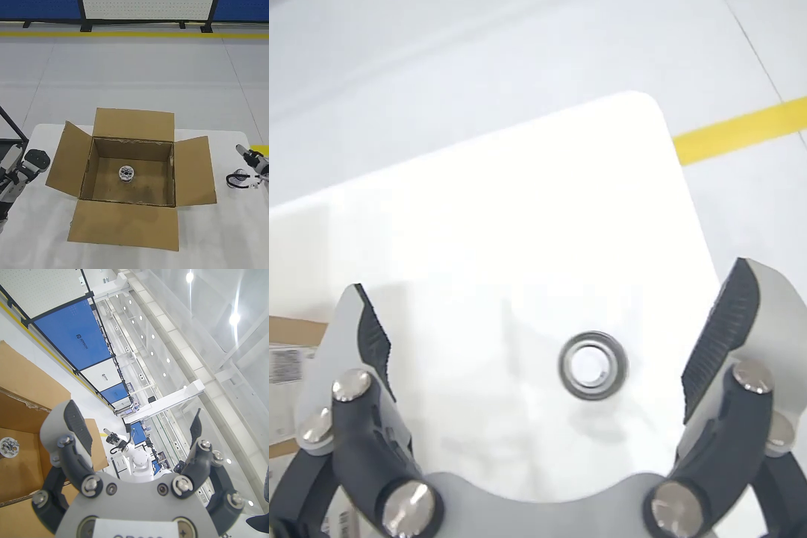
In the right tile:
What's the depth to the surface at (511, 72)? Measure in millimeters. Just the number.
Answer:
1122
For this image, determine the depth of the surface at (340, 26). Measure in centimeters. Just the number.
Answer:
137.7
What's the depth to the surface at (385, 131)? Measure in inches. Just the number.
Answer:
46.6
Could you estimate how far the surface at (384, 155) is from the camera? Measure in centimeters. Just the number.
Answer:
116.0
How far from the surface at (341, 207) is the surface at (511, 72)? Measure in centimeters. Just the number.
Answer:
91.1
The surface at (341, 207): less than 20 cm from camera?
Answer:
nope
